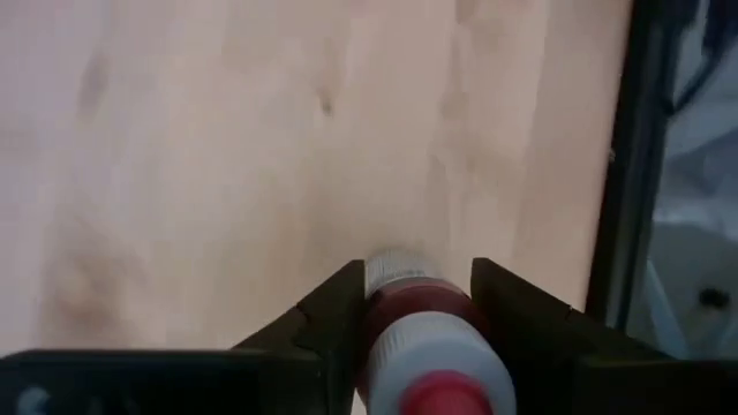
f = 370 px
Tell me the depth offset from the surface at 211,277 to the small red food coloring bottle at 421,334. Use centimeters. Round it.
-9

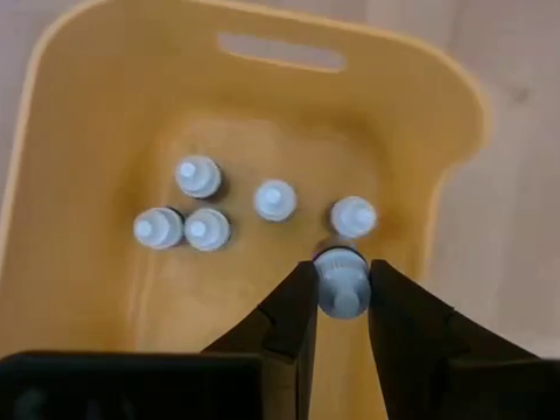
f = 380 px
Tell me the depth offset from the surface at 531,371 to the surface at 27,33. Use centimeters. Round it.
16

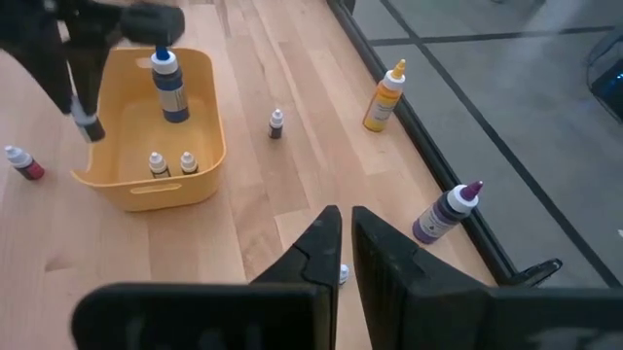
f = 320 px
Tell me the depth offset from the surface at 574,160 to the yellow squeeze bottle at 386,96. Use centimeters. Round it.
-132

